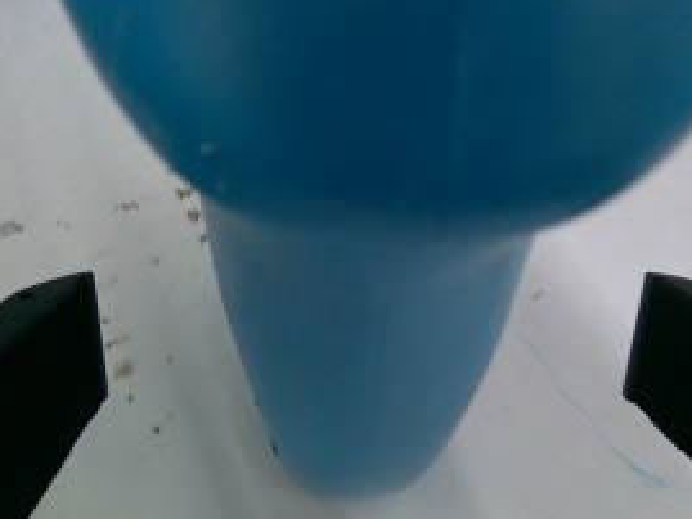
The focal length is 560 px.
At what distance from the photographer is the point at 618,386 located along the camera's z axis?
17.1cm

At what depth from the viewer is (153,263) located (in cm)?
19.1

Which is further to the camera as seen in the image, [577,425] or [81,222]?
[81,222]

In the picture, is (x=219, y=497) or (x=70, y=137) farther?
(x=70, y=137)

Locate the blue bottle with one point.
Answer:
(371, 196)

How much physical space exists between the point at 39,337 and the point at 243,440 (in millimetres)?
99

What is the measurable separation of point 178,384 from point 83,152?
10.6 cm

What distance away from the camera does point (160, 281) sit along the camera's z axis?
0.188 metres

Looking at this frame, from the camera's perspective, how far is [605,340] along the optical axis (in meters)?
0.178

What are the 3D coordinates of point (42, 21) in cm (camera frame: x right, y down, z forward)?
(-14.3, -11.2, 25.4)

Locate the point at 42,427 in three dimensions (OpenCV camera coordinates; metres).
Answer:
(-0.042, 0.023, 0.075)

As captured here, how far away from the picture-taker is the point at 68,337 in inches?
3.23

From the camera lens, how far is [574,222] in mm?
199

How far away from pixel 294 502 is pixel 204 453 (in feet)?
0.098

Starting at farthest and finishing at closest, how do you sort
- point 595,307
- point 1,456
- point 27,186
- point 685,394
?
point 27,186, point 595,307, point 685,394, point 1,456

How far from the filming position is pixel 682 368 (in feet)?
0.286

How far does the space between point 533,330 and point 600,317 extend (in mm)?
22

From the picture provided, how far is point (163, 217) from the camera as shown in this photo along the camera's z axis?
201 millimetres
